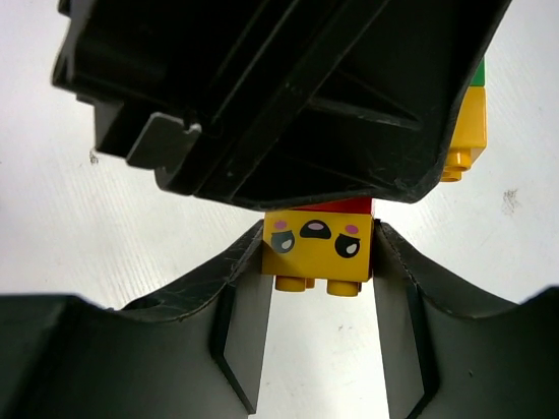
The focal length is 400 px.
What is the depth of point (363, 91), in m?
0.076
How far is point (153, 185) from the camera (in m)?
0.334
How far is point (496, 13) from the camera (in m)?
0.070
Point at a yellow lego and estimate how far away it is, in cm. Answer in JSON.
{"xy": [310, 245], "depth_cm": 11.4}
